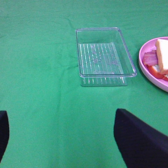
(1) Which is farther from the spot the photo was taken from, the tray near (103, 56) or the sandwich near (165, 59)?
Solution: I'd go with the tray.
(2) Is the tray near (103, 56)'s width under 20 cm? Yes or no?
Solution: Yes.
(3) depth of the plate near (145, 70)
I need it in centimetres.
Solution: Roughly 43.7 cm from the viewpoint.
